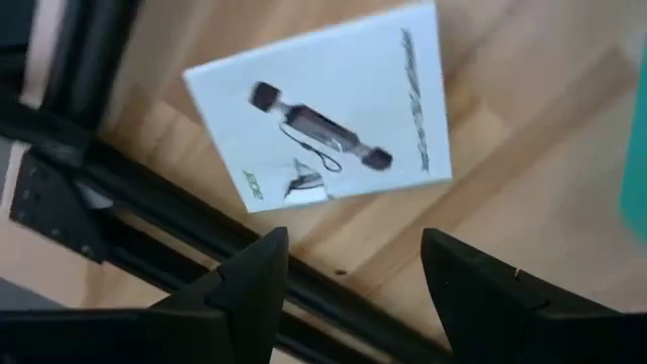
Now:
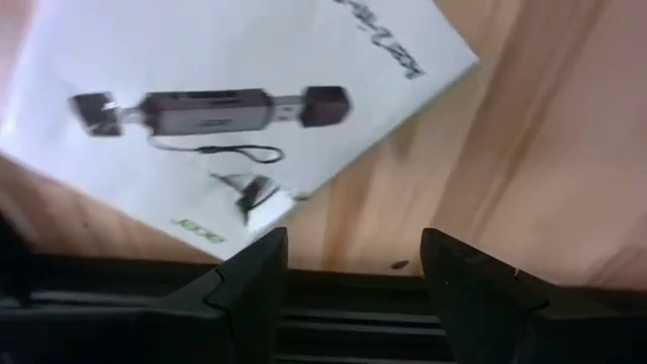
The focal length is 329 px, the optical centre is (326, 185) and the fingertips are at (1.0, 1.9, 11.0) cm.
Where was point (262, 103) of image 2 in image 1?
[351, 141]
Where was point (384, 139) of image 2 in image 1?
[391, 190]
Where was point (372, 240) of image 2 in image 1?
[338, 247]
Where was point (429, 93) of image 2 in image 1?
[424, 181]
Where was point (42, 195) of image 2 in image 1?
[154, 107]
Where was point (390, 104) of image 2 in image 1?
[405, 177]
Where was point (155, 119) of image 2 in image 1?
[292, 116]
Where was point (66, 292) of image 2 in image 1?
[111, 173]
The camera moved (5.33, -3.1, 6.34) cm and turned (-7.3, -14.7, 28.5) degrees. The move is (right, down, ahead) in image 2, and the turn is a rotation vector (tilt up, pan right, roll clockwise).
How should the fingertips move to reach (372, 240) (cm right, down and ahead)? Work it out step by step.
Match in image 1: (338, 247)
Lens distortion: small
Without the rotation = (338, 247) rotated by (7.3, 14.7, -28.5) degrees = (440, 173)
Shift in x = 440 - 372 = 68 px
Pixels from centre = 440 - 326 = 114 px
Depth = (focal length * move right - pixels from centre * move ahead) / shift = (329 * 5.33 - 114 * 6.34) / 68 = (1753.57 - 722.76) / 68 = 1030.81 / 68 = 15.2 cm
Right of the camera = (x - centre x) * depth / focal length = (372 - 326) * 15.2 / 329 = 2.1 cm
Down from the camera = (y - centre y) * depth / focal length = (240 - 185) * 15.2 / 329 = 2.5 cm
Offset = (right, down, depth) - fingertips = (2.1, 2.5, 15.2) - (1.0, 1.9, 11.0) = (1.1, 0.6, 4.2) cm
Would the fingertips close on that exact spot? no
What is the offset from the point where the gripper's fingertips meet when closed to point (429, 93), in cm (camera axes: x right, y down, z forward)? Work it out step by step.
Match in image 1: (424, 181)
Lens distortion: small
Without the rotation = (424, 181) rotated by (7.3, 14.7, -28.5) degrees = (498, 62)
Shift in x = 498 - 429 = 69 px
Pixels from centre = 498 - 326 = 172 px
Depth = (focal length * move right - pixels from centre * move ahead) / shift = (329 * 5.33 - 172 * 6.34) / 69 = (1753.57 - 1090.48) / 69 = 663.09 / 69 = 9.6 cm
Right of the camera = (x - centre x) * depth / focal length = (429 - 326) * 9.6 / 329 = 3.0 cm
Down from the camera = (y - centre y) * depth / focal length = (93 - 185) * 9.6 / 329 = -2.7 cm
Offset = (right, down, depth) - fingertips = (3.0, -2.7, 9.6) - (1.0, 1.9, 11.0) = (2.0, -4.6, -1.4) cm
Would the fingertips close on that exact spot? no
